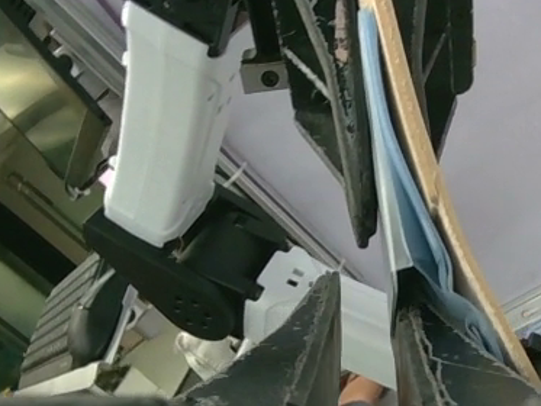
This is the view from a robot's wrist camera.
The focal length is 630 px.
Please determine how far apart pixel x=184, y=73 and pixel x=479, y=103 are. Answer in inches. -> ~16.0 in
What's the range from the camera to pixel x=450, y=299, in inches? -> 4.3 in or so.
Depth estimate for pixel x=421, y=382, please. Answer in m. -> That's 0.082 m.
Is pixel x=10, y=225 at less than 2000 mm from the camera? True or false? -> false
